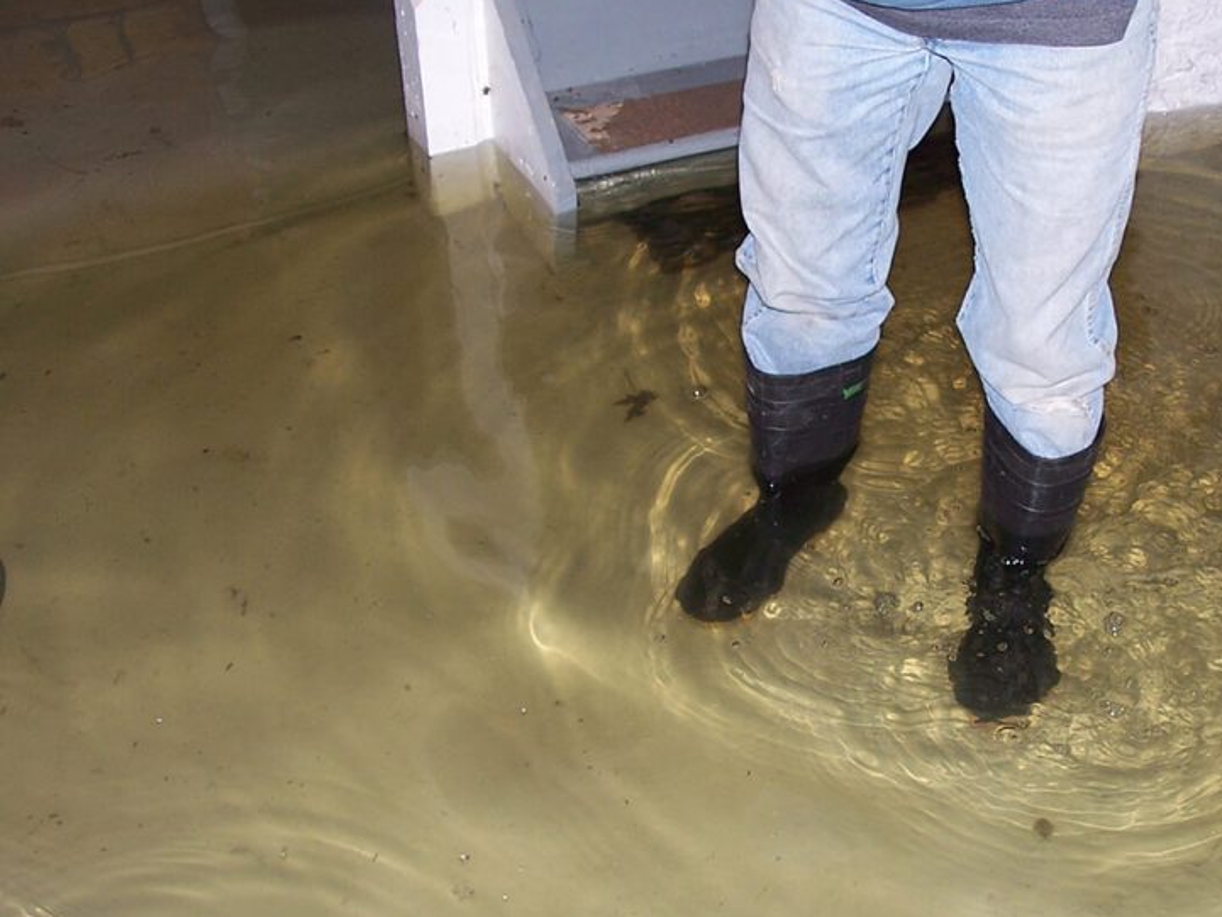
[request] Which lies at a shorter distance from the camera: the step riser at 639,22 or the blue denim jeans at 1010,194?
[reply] I'd say the blue denim jeans.
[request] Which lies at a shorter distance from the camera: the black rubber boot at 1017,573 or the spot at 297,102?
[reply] I'd say the black rubber boot at 1017,573.
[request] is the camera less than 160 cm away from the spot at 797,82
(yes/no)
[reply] No.
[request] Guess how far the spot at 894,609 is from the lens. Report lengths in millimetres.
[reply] Depth: 2924 mm.
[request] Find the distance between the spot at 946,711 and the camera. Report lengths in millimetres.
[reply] Roughly 2819 mm.
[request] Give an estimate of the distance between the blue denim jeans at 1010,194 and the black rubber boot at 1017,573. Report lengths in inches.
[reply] Around 21.6 in.
